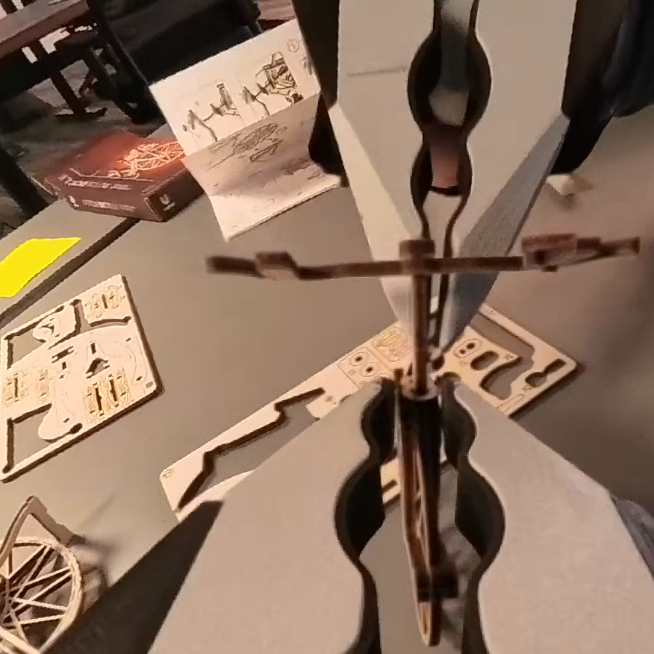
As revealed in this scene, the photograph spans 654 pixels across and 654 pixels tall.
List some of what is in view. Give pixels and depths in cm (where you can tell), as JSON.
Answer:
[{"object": "dark red box", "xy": [122, 182], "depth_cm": 57.4}, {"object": "handlebar-shaped wooden crosspiece", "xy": [421, 263], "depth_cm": 13.4}, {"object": "instruction leaflet", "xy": [246, 120]}]

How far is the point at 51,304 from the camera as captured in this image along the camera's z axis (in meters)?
0.49

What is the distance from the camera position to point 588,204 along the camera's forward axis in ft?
1.04

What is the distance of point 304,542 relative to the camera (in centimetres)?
8.5

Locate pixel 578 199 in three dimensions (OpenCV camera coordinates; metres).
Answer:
(0.138, -0.065, 0.324)

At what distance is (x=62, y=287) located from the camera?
1.656ft

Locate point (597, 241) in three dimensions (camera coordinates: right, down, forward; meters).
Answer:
(0.056, -0.016, 0.120)

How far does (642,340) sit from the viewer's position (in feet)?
0.74

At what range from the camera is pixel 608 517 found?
0.270 feet

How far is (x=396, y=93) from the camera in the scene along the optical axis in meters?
0.17

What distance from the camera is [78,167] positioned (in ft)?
2.15
